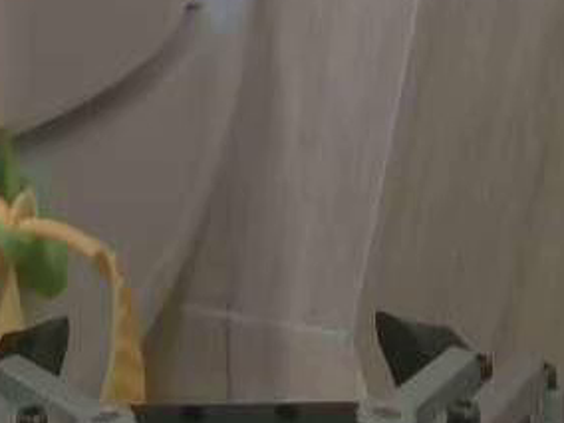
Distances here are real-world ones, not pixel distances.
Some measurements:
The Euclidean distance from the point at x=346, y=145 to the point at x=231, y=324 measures 0.239 metres.
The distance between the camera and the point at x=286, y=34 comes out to 0.776 metres.
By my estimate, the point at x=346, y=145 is 0.819 metres from the camera.
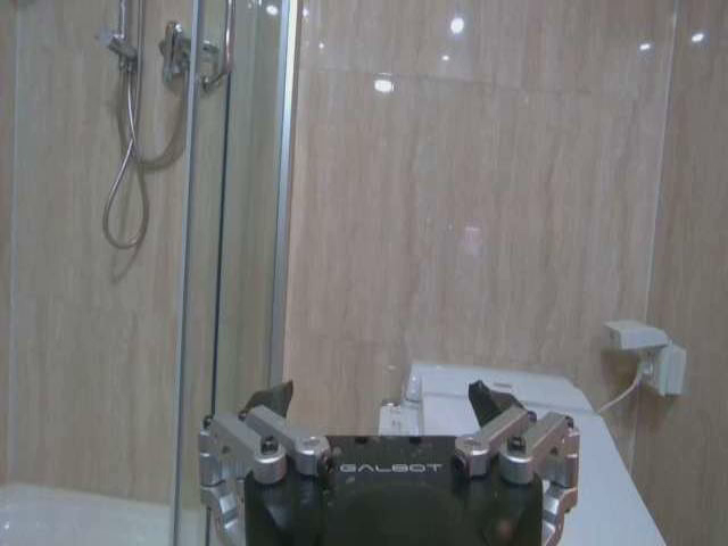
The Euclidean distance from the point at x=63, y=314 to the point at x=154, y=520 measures 0.536 metres.
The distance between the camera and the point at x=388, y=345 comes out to 1.078 metres.
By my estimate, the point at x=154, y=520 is 1.037 metres from the camera.
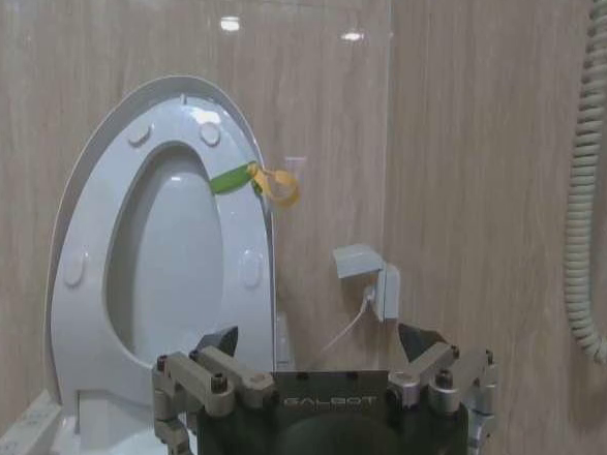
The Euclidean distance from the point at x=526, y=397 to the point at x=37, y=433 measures 0.758 metres.
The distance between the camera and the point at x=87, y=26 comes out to 0.858 metres.
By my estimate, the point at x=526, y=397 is 0.386 metres from the camera.
